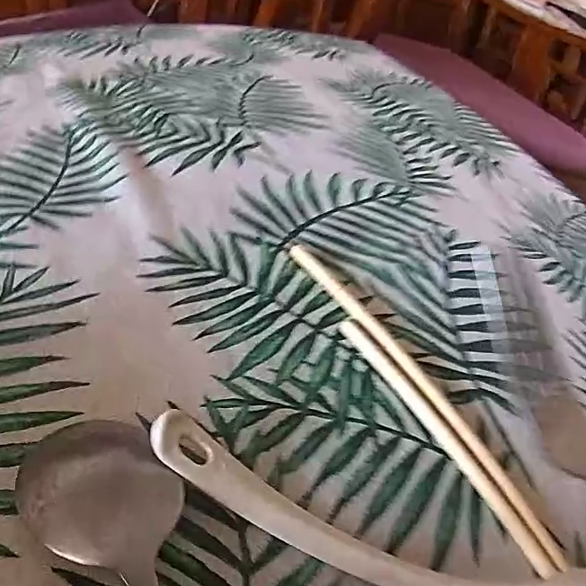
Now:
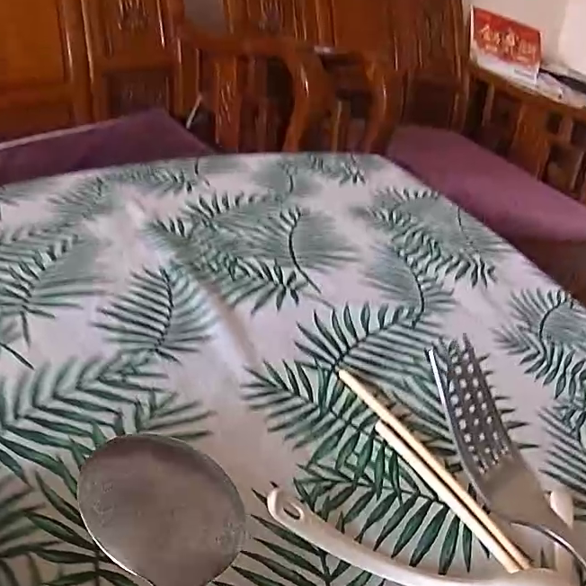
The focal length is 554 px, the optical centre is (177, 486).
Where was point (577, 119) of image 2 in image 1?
[585, 52]
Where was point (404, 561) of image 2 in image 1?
[379, 542]
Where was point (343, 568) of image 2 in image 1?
[276, 549]
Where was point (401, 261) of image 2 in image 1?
[383, 136]
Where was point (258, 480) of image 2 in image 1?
[147, 396]
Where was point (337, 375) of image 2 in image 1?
[288, 253]
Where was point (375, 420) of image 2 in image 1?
[341, 317]
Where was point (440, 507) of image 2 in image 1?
[437, 456]
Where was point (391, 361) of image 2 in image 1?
[367, 243]
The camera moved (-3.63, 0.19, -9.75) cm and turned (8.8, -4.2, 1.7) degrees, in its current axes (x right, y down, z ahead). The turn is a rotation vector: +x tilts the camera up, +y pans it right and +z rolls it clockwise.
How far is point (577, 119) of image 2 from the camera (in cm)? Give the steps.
Same point in image 1: (585, 52)
Lens distortion: too large to triangulate
Depth ≈ 79.3 cm
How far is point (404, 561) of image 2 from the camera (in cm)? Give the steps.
Same point in image 1: (379, 542)
Lens distortion: too large to triangulate
Depth ≈ 23.9 cm
